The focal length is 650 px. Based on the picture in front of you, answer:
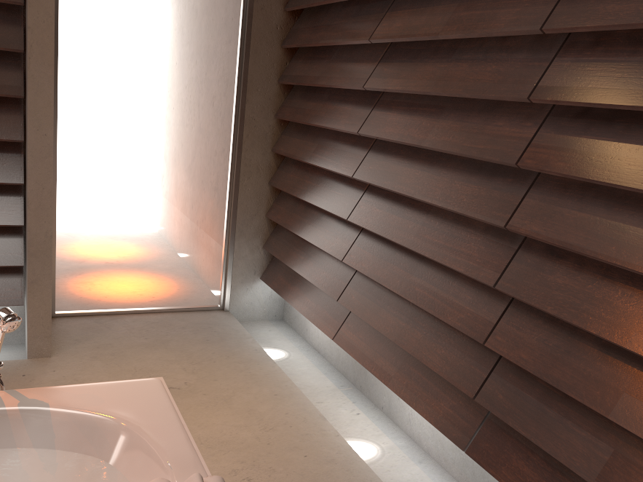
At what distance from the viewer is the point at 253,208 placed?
3713 millimetres

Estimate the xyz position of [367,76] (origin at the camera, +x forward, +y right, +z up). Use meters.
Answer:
(2.75, 0.19, 0.69)

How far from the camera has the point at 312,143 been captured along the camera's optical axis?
329 centimetres

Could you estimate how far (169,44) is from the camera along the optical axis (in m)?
3.33

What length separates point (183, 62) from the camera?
3382mm

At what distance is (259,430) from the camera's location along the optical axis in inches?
98.1

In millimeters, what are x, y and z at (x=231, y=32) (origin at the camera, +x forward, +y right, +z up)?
(3451, -476, 1108)

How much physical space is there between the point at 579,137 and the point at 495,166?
0.38 m

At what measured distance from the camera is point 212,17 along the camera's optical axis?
339 centimetres

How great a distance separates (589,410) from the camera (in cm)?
177

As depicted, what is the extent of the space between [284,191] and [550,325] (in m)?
2.10

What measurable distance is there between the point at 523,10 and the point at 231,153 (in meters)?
2.01

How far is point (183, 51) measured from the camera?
337 cm

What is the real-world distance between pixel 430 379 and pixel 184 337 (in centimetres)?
145

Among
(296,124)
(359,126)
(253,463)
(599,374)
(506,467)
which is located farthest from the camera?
(296,124)

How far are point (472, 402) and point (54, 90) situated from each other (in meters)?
2.42

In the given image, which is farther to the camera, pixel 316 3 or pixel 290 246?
pixel 290 246

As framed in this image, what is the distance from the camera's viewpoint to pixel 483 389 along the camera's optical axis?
6.78 ft

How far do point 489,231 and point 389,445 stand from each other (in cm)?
104

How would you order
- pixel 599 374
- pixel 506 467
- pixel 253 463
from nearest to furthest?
pixel 599 374 < pixel 506 467 < pixel 253 463

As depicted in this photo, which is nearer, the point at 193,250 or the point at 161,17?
the point at 161,17

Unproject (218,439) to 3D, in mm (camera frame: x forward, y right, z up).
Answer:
(2397, -388, -743)

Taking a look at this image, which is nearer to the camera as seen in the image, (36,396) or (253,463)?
(36,396)
